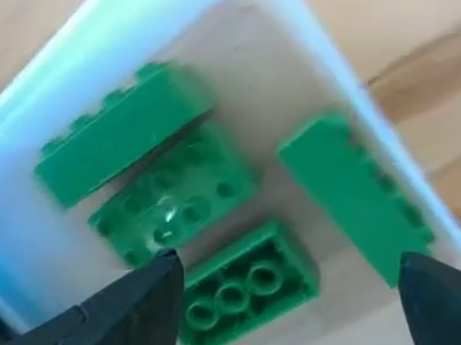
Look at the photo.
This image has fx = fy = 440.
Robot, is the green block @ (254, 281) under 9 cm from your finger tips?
Yes.
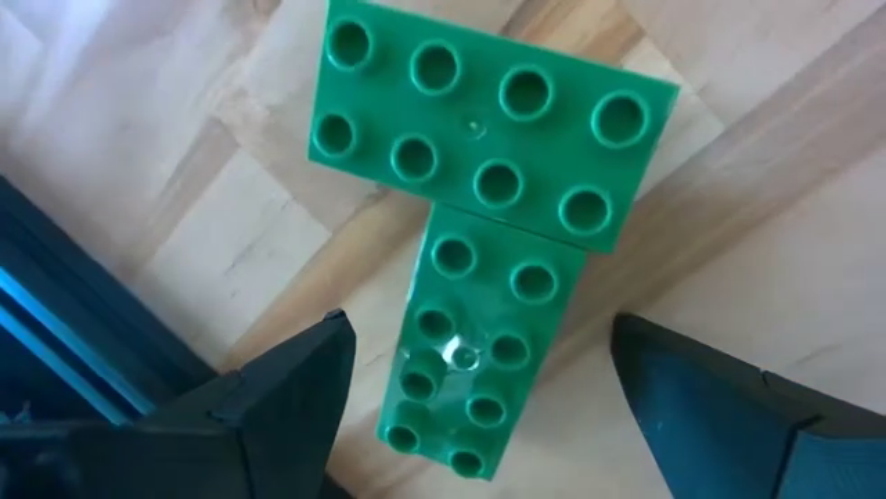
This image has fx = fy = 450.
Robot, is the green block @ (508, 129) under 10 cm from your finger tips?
Yes.
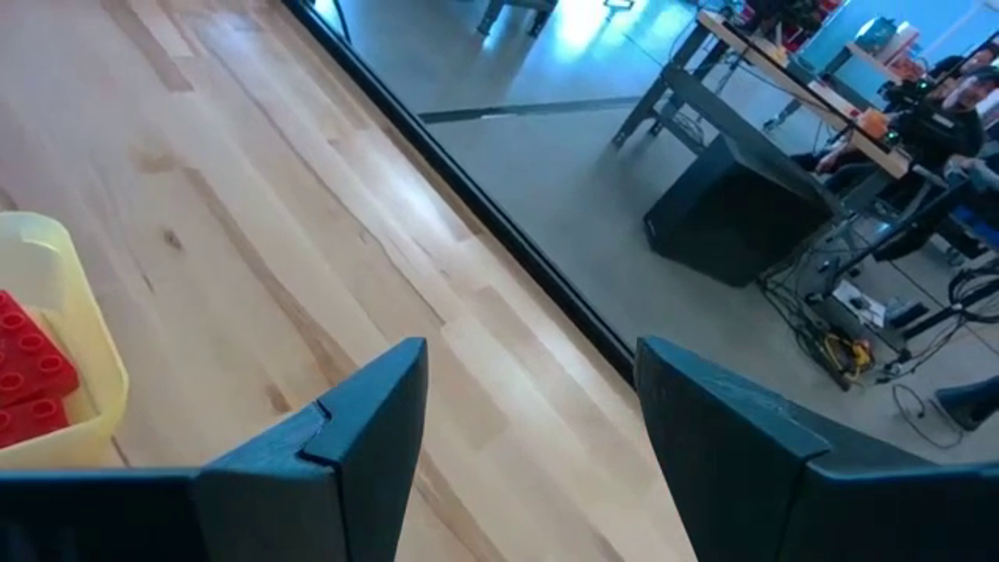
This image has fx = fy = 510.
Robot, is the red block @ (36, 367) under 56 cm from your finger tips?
Yes.
